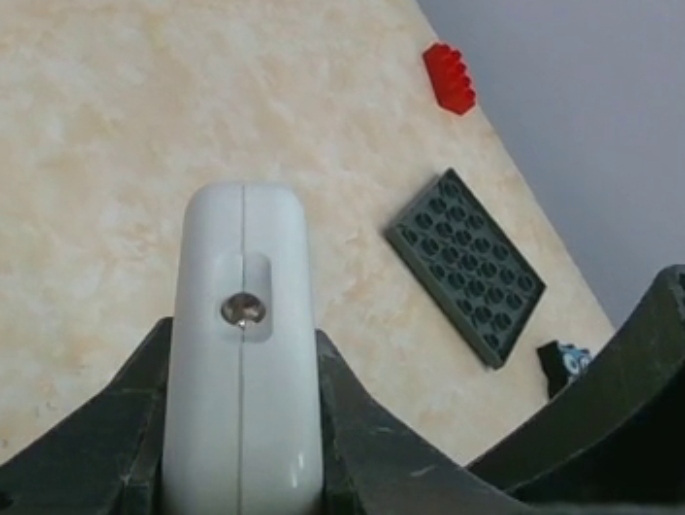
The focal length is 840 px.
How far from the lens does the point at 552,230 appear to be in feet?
2.674

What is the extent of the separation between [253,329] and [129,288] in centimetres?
35.0

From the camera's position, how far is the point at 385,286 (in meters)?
0.589

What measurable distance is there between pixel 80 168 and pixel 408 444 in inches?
15.21

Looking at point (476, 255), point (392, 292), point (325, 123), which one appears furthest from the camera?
point (476, 255)

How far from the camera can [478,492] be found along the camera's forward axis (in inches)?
3.26

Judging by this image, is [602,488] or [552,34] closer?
[602,488]

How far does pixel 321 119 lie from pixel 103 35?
0.607ft

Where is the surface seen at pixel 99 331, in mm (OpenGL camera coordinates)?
(-121, -37, -406)

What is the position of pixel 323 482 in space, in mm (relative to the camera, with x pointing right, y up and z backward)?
(-2, -24, -92)

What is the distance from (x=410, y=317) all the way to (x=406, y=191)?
0.391ft

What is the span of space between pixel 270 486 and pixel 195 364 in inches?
0.65

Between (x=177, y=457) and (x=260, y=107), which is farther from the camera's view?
(x=260, y=107)

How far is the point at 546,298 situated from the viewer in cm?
74.1

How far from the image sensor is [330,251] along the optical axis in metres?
0.564

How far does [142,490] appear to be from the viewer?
81 mm

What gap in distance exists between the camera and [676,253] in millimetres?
815

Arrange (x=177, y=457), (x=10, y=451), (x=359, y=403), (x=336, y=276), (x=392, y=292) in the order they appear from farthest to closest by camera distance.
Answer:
1. (x=392, y=292)
2. (x=336, y=276)
3. (x=10, y=451)
4. (x=359, y=403)
5. (x=177, y=457)

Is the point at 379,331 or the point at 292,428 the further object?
the point at 379,331

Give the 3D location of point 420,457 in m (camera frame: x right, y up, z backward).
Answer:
(0.008, -0.021, -0.092)

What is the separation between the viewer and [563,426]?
6.78 inches

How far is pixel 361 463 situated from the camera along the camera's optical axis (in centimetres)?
9.0

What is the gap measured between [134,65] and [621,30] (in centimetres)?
49.6
